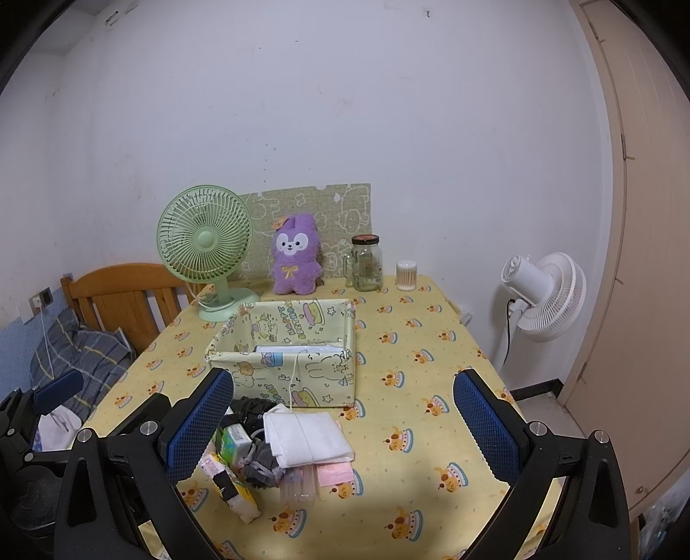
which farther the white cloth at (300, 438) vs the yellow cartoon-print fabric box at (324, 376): The yellow cartoon-print fabric box
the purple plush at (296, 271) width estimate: 4.9 inches
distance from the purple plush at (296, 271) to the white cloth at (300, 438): 19.7 inches
